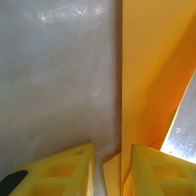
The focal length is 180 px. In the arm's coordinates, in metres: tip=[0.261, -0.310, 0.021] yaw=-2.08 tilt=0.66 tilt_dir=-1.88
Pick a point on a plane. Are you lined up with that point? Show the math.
Plane: pixel (161, 65)
Spot straight below the gripper: (105, 146)
Error right in the image ≈ 0.036 m
Error up in the image ≈ 0.041 m
Image right, in the arm's axes = (cos(yaw), sin(yaw)) = (cos(-2.08), sin(-2.08)) = (-0.487, -0.873)
Image up, in the arm's axes = (-sin(yaw), cos(yaw)) = (0.873, -0.487)
Move = error right · image right + error up · image up = 0.036 · (-0.487, -0.873) + 0.041 · (0.873, -0.487) = (0.018, -0.051) m
New position = tip + move = (0.261, -0.310) + (0.018, -0.051) = (0.279, -0.361) m
Length of the move = √(0.018² + (-0.051)²) = 0.054 m
Lined up (within 0.02 m)? 0.054 ≥ 0.02, so no
